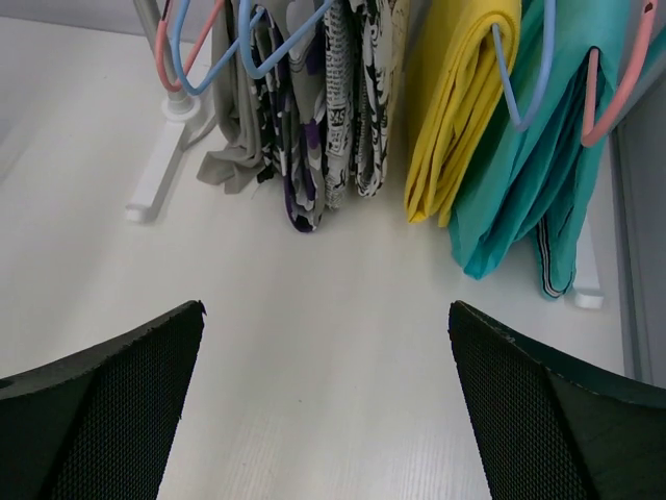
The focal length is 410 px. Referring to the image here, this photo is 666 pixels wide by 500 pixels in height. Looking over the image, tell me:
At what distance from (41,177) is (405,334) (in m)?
0.531

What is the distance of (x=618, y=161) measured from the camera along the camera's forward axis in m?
0.539

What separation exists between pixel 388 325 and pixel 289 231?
0.166 metres

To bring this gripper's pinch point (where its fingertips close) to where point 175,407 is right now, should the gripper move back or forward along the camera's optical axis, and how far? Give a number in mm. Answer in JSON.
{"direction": "back", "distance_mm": 25}

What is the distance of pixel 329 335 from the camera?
45.0 cm

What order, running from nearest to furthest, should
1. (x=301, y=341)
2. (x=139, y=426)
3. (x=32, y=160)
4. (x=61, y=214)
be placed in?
(x=139, y=426) → (x=301, y=341) → (x=61, y=214) → (x=32, y=160)

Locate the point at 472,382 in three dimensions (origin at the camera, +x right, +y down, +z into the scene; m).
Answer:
(0.043, 0.039, 0.123)

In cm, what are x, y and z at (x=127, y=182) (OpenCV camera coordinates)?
(-27.8, -9.6, 54.8)

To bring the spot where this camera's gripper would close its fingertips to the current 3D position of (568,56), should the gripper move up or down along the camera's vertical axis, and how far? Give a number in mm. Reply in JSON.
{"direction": "up", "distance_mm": 138}

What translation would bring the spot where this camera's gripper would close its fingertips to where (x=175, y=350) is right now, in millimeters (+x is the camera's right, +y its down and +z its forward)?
(-44, 9, -27)

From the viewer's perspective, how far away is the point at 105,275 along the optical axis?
489 millimetres

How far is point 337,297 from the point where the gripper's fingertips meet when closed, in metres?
0.322

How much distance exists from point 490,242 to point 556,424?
0.323 meters

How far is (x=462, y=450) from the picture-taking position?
39.9 centimetres

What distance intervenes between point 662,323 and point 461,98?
360mm

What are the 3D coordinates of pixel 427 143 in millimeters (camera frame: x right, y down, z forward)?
(86, -100, 371)

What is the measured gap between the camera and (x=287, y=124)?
38.4 centimetres

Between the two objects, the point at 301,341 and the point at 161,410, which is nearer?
the point at 161,410

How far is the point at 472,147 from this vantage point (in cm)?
36.2

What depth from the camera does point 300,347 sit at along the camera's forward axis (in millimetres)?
446

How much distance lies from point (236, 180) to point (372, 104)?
259 mm

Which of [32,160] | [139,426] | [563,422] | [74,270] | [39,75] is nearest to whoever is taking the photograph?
[563,422]

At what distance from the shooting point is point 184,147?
22.29 inches

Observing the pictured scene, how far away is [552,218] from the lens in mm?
411

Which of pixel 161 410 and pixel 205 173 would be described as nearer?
pixel 161 410

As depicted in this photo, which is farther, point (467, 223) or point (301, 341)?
point (301, 341)

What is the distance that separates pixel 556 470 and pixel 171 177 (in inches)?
21.75
